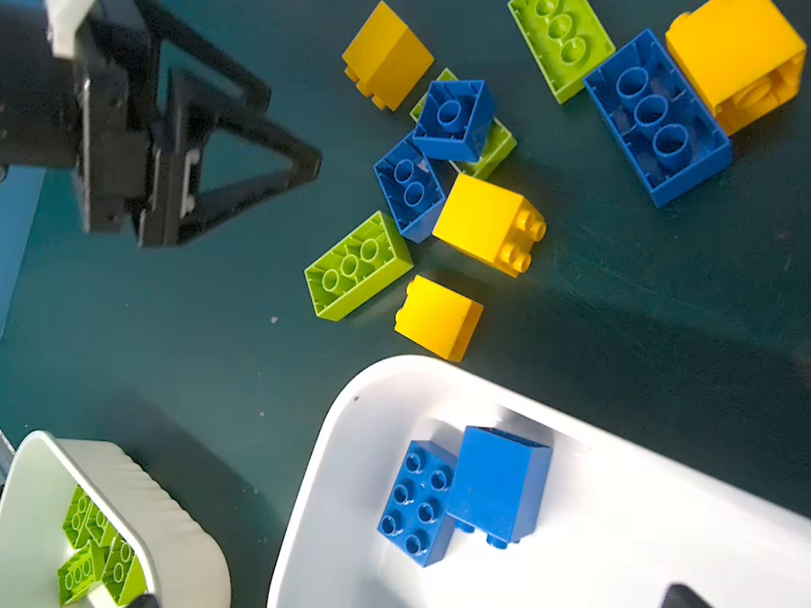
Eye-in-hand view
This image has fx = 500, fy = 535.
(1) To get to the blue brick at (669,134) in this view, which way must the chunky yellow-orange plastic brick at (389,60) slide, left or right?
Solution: Right
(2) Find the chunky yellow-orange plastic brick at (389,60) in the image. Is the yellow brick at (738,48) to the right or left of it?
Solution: Right
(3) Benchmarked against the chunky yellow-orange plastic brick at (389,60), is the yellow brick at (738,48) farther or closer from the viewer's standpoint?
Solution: Closer
